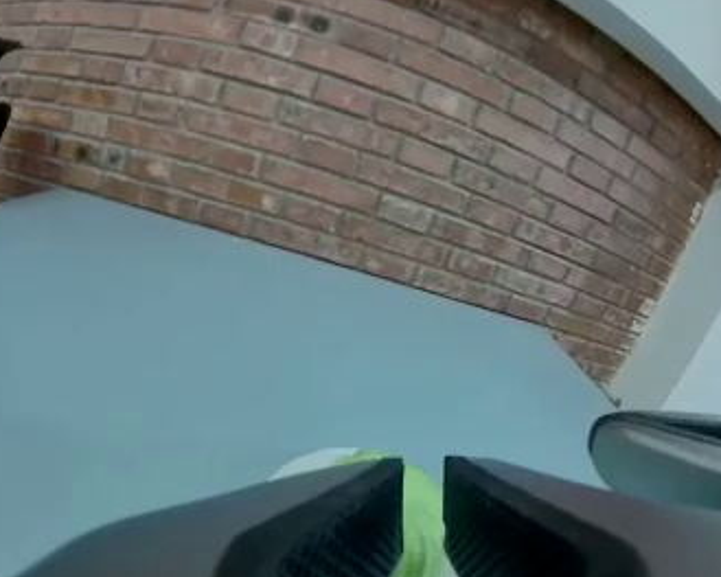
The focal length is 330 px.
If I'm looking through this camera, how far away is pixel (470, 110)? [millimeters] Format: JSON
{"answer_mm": 573}
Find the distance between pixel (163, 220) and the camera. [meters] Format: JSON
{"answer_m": 0.638}
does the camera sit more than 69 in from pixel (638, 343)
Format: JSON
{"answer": false}
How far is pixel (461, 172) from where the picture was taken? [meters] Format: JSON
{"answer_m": 0.615}
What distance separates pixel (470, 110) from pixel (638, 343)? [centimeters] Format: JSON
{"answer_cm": 78.5}
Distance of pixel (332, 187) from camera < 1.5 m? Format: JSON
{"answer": true}
